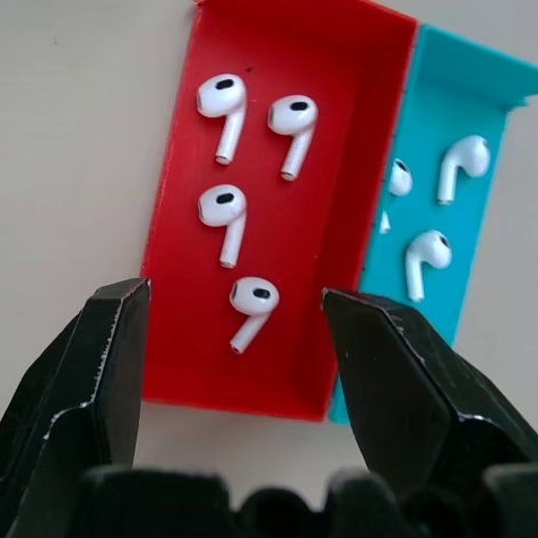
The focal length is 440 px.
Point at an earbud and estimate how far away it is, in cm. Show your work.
Position in the image: (293, 113)
Opposite edges: (292, 95), (292, 180)
Apparent size = 180 - 95 = 85 px
Real size ~ 3.2 cm
Distance = focal length * real size / apparent size = 440 * 3.2 / 85 = 16.6 cm
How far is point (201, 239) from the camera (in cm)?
17.9
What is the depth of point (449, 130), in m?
0.198
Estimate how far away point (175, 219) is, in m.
0.176
